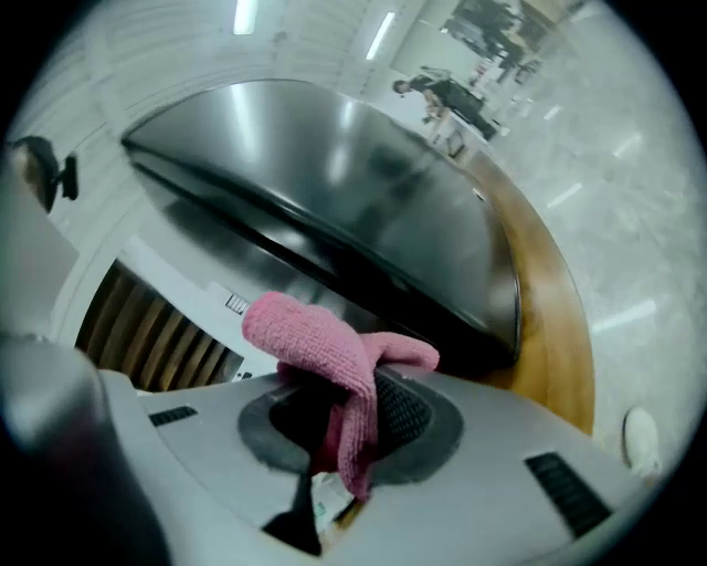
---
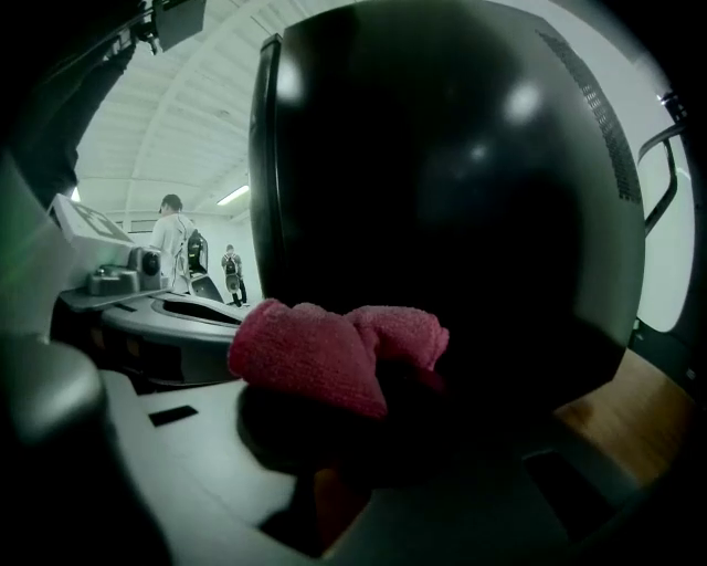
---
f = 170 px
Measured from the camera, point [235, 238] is 4.2 m away.
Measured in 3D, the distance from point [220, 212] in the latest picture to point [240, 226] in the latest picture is 0.7 m.
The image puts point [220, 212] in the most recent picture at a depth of 3.8 m.
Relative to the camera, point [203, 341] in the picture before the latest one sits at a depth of 1.9 m.
